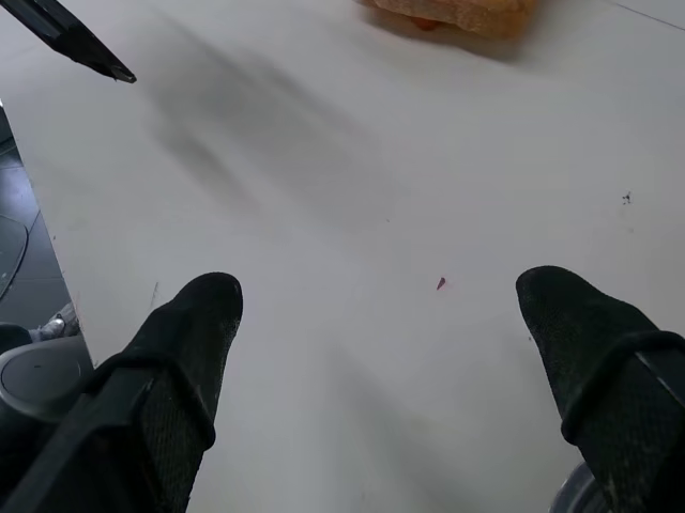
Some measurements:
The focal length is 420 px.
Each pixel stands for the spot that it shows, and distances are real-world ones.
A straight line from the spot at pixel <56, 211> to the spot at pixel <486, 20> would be 30 cm long.
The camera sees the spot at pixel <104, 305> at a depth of 24 cm.
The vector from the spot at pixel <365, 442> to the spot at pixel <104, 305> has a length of 16 cm.
